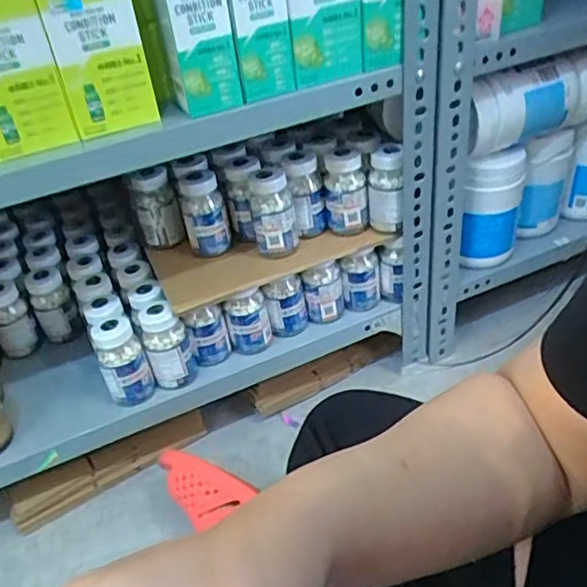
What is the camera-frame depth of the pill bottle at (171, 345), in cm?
67.0
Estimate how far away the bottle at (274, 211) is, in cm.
68.2
